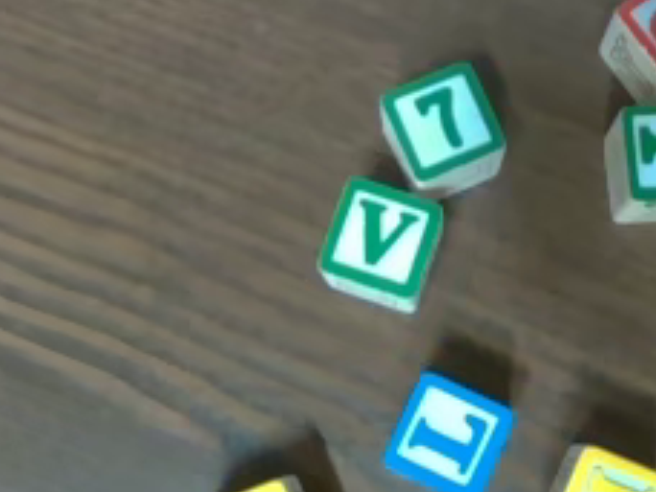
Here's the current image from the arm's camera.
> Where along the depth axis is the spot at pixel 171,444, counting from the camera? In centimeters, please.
It's roughly 30.4cm from the lens.
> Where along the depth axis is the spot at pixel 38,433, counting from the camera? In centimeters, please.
It's roughly 30.9cm from the lens.
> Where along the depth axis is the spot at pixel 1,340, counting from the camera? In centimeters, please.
It's roughly 31.6cm from the lens.
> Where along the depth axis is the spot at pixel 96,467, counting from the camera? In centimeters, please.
It's roughly 30.5cm from the lens.
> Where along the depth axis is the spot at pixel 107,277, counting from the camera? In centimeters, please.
It's roughly 31.7cm from the lens.
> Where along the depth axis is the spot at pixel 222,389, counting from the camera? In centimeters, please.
It's roughly 30.5cm from the lens.
